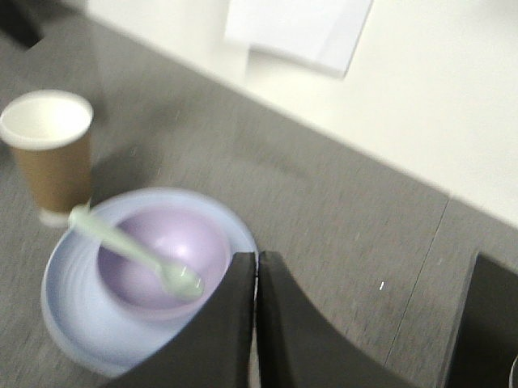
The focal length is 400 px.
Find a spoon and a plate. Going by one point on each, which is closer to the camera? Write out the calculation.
Spoon: pixel (180, 282), depth ≈ 44.2 cm
Plate: pixel (105, 339), depth ≈ 38.0 cm
Comparison: 38.0 < 44.2
Closer to the camera: plate
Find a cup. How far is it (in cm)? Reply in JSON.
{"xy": [44, 123], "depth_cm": 46.3}
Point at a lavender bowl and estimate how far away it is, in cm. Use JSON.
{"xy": [182, 234], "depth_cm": 47.4}
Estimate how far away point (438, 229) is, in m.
0.583
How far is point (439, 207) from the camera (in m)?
0.619
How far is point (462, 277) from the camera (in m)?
0.522
